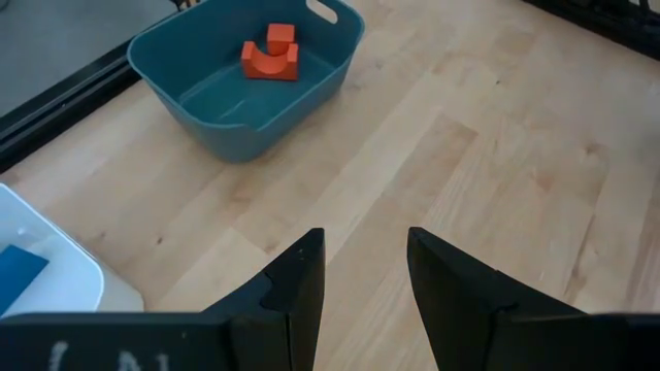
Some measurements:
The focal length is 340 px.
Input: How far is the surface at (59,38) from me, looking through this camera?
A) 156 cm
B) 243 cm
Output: A)
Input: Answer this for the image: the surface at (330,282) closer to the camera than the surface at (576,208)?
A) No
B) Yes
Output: B)
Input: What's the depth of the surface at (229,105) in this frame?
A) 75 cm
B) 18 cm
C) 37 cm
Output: C)
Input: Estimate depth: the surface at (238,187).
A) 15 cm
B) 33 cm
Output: B)
